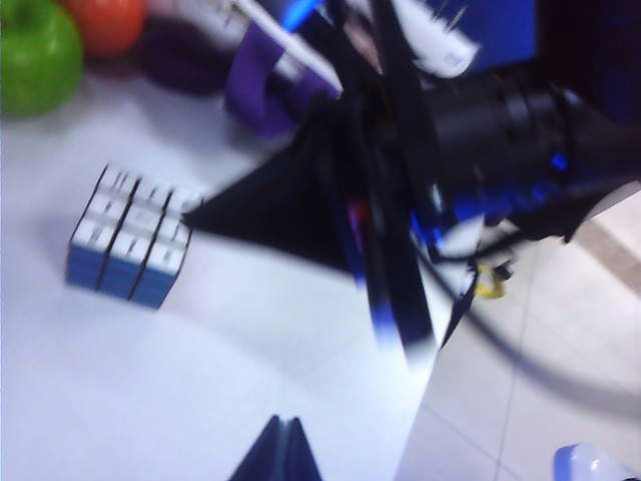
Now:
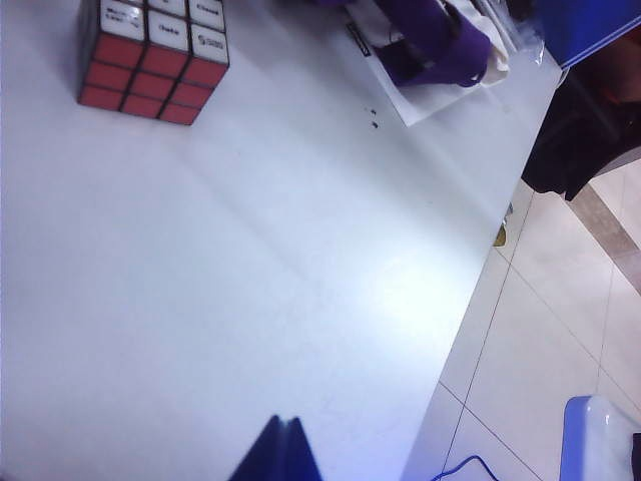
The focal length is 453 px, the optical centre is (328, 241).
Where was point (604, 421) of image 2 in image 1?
[591, 468]
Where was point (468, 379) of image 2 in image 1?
[499, 435]
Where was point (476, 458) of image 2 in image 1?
out of view
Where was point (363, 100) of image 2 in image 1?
hidden
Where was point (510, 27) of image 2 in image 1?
hidden
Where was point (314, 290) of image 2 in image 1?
[283, 374]
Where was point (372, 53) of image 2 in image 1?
hidden
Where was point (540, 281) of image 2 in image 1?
[561, 324]
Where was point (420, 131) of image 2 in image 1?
hidden
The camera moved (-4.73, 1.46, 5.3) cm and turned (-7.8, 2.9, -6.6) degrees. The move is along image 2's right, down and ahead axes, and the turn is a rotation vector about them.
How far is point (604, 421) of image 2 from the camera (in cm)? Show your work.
In image 1: (591, 468)
Lens distortion: small
Without the rotation = (591, 468) rotated by (7.8, -2.9, 6.6) degrees = (525, 415)
Parallax in x = 525 - 604 = -79 px
Pixels from centre = 525 - 328 = 197 px
Depth = (focal length * move right - pixels from centre * move ahead) / parallax = (453 * (-4.73) - 197 * 5.3) / (-79) = (-2142.69 - 1044.1) / (-79) = -3186.79 / (-79) = 40.3 cm
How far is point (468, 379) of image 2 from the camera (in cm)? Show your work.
In image 1: (499, 435)
Lens distortion: small
Without the rotation = (499, 435) rotated by (7.8, -2.9, 6.6) degrees = (447, 379)
Parallax in x = 447 - 468 = -21 px
Pixels from centre = 447 - 328 = 119 px
Depth = (focal length * move right - pixels from centre * move ahead) / parallax = (453 * (-4.73) - 119 * 5.3) / (-21) = (-2142.69 - 630.7) / (-21) = -2773.39 / (-21) = 132.1 cm
